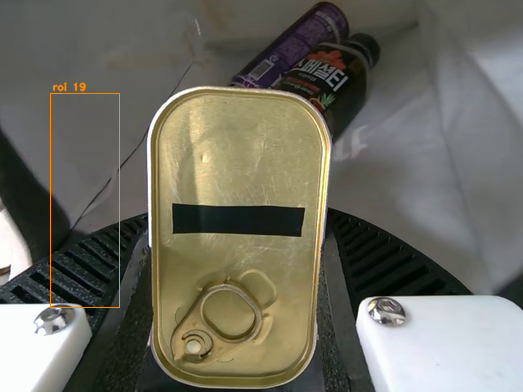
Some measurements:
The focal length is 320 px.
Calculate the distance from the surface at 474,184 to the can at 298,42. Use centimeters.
About 21.2 cm
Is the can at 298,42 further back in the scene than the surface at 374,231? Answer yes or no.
Yes
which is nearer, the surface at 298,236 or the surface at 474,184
The surface at 298,236
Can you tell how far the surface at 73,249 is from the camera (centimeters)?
About 8.9 cm
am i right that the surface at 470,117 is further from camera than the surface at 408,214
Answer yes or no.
Yes
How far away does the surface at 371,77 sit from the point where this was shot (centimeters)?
About 35.6 cm
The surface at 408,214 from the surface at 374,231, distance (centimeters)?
About 19.1 cm
